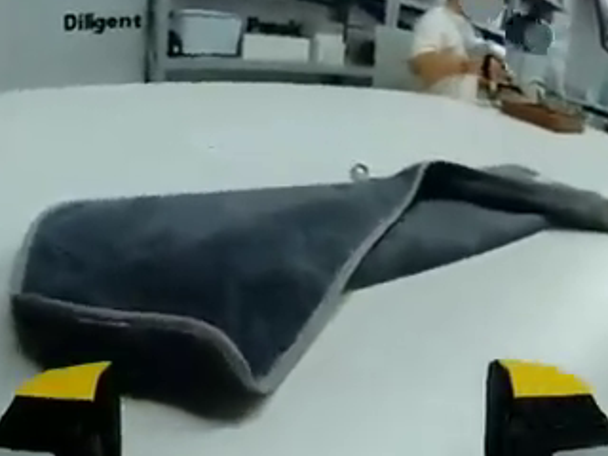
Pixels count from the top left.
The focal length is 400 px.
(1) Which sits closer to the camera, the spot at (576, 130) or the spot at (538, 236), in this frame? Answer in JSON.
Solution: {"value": "spot at (538, 236)"}
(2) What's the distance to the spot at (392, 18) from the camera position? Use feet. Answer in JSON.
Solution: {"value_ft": 7.9}
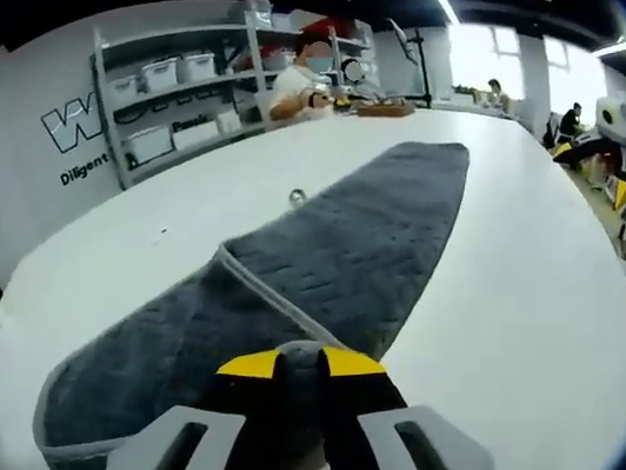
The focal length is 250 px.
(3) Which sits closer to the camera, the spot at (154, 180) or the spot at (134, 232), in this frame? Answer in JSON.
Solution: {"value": "spot at (134, 232)"}
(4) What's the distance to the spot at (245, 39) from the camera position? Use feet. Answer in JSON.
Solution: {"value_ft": 7.1}
